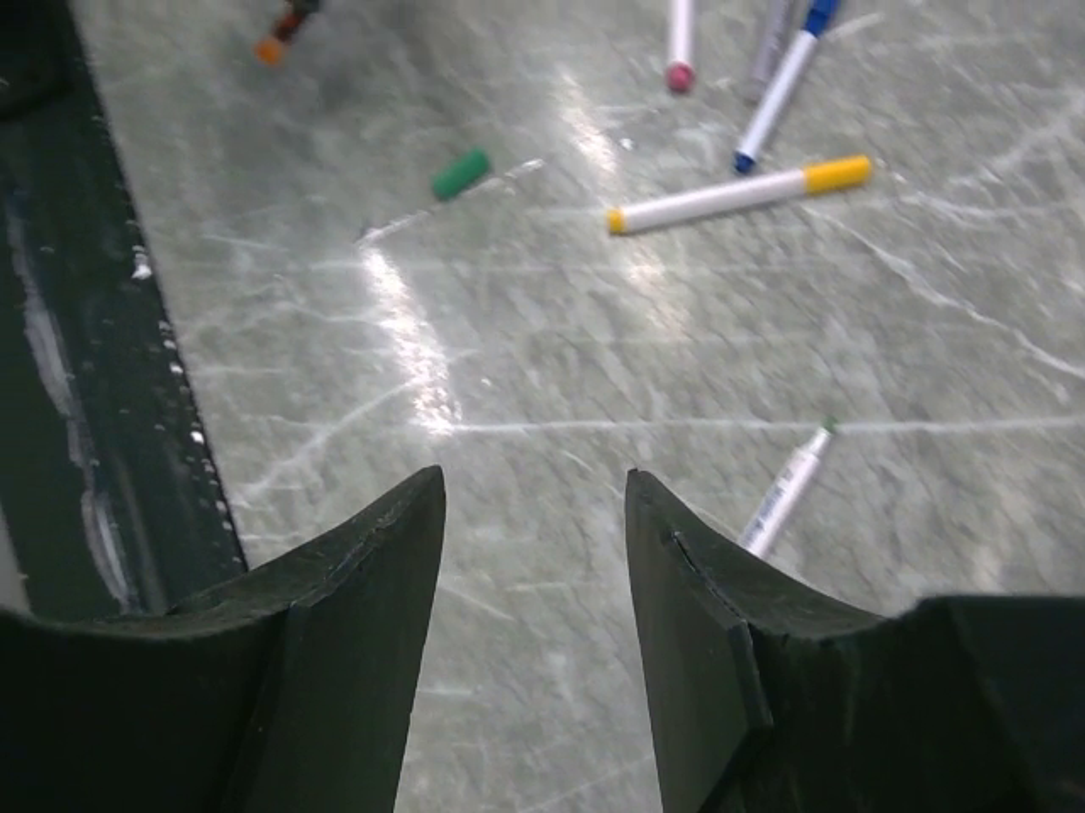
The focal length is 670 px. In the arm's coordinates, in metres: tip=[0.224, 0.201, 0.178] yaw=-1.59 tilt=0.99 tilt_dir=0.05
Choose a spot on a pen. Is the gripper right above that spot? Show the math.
Pen: at (797, 475)
Where the gripper would land: (588, 480)
Gap right in the image ≈ 0.094 m
Gap up in the image ≈ 0.003 m
Image right, in the arm's axes = (cos(yaw), sin(yaw)) = (cos(-1.59), sin(-1.59)) = (-0.019, -1.000)
Image up, in the arm's axes = (-sin(yaw), cos(yaw)) = (1.000, -0.019)
Move = gap right · image right + gap up · image up = 0.094 · (-0.019, -1.000) + 0.003 · (1.000, -0.019) = (0.001, -0.094) m
Target = tip + move = (0.224, 0.201) + (0.001, -0.094) = (0.225, 0.107) m
Distance to move = √(0.001² + (-0.094)²) = 0.094 m
Lined up (within 0.02 m)? 0.094 ≥ 0.02, so no
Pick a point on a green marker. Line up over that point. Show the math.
Green marker: at (468, 168)
Where the gripper would land: (588, 480)
Gap right in the image ≈ -0.058 m
Gap up in the image ≈ 0.155 m
Image right, in the arm's axes = (cos(yaw), sin(yaw)) = (cos(-1.59), sin(-1.59)) = (-0.019, -1.000)
Image up, in the arm's axes = (-sin(yaw), cos(yaw)) = (1.000, -0.019)
Move = gap right · image right + gap up · image up = -0.058 · (-0.019, -1.000) + 0.155 · (1.000, -0.019) = (0.156, 0.055) m
Target = tip + move = (0.224, 0.201) + (0.156, 0.055) = (0.380, 0.256) m
Distance to move = √(0.156² + 0.055²) = 0.165 m
Lined up to begin with (within 0.02 m)? 0.165 ≥ 0.02, so no
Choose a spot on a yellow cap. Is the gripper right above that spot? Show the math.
Yellow cap: at (841, 173)
Where the gripper would land: (588, 480)
Gap right in the image ≈ 0.119 m
Gap up in the image ≈ 0.141 m
Image right, in the arm's axes = (cos(yaw), sin(yaw)) = (cos(-1.59), sin(-1.59)) = (-0.019, -1.000)
Image up, in the arm's axes = (-sin(yaw), cos(yaw)) = (1.000, -0.019)
Move = gap right · image right + gap up · image up = 0.119 · (-0.019, -1.000) + 0.141 · (1.000, -0.019) = (0.139, -0.122) m
Target = tip + move = (0.224, 0.201) + (0.139, -0.122) = (0.363, 0.079) m
Distance to move = √(0.139² + (-0.122)²) = 0.185 m
Lined up (within 0.02 m)? 0.185 ≥ 0.02, so no
